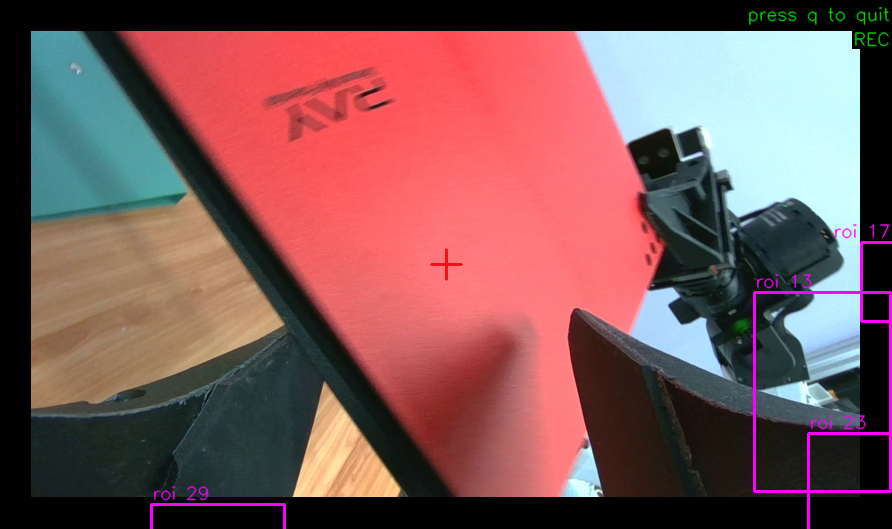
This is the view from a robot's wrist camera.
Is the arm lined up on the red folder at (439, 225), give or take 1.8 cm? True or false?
False
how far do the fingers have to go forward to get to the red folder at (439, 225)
0.7 cm.
